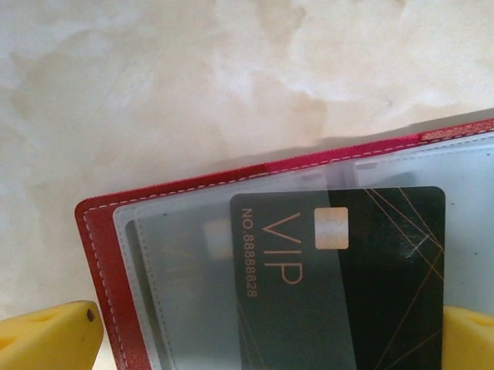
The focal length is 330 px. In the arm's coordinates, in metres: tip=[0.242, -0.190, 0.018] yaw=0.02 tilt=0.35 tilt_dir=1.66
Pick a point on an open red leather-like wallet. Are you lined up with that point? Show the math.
Open red leather-like wallet: at (100, 249)
Going straight down, the gripper lands at: (262, 320)
Gap right in the picture: about -0.048 m
Gap up in the picture: about 0.019 m
Picture right, in the arm's axes = (cos(yaw), sin(yaw)) = (cos(0.02), sin(0.02)) = (1.000, 0.020)
Picture up, in the arm's axes = (-sin(yaw), cos(yaw)) = (-0.020, 1.000)
Move = gap right * picture right + gap up * picture up = -0.048 * (1.000, 0.020) + 0.019 * (-0.020, 1.000) = (-0.048, 0.018) m
Target = tip + move = (0.242, -0.190) + (-0.048, 0.018) = (0.194, -0.172) m
Length of the move = sqrt((-0.048)^2 + 0.018^2) = 0.051 m
Lined up (within 0.02 m)? 0.051 >= 0.02, so no
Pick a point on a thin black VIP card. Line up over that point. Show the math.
Thin black VIP card: at (348, 274)
Going straight down, the gripper lands at: (262, 320)
Gap right in the picture: about 0.022 m
Gap up in the picture: about 0.017 m
Picture right, in the arm's axes = (cos(yaw), sin(yaw)) = (cos(0.02), sin(0.02)) = (1.000, 0.020)
Picture up, in the arm's axes = (-sin(yaw), cos(yaw)) = (-0.020, 1.000)
Move = gap right * picture right + gap up * picture up = 0.022 * (1.000, 0.020) + 0.017 * (-0.020, 1.000) = (0.022, 0.017) m
Target = tip + move = (0.242, -0.190) + (0.022, 0.017) = (0.264, -0.173) m
Length of the move = sqrt(0.022^2 + 0.017^2) = 0.028 m
Lined up already (within 0.02 m)? 0.028 >= 0.02, so no
